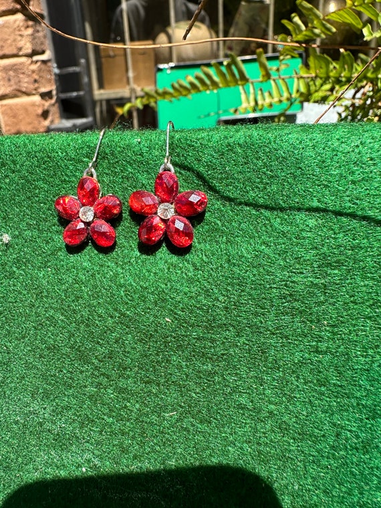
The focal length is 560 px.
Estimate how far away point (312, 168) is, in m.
0.198
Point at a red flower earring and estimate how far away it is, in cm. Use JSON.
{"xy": [168, 207], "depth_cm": 20.0}
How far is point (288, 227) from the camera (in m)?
0.202
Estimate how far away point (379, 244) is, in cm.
19.7
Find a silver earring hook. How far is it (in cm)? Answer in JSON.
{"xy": [95, 158], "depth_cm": 20.7}
